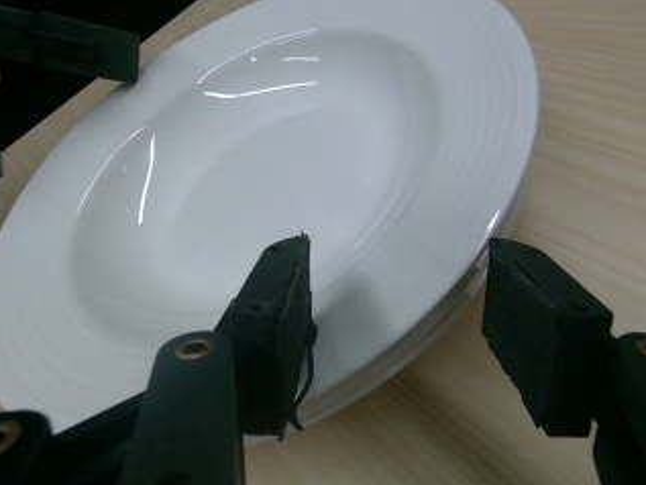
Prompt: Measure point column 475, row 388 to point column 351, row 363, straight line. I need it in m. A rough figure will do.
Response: 0.06 m.

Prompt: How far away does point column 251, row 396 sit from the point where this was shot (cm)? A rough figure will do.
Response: 7 cm.

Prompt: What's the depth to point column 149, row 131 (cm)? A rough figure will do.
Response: 23 cm.

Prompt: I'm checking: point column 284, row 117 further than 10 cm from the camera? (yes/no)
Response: Yes.

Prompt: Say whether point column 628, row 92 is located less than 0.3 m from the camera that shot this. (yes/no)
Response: Yes.

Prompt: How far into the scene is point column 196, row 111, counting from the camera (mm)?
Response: 229 mm.

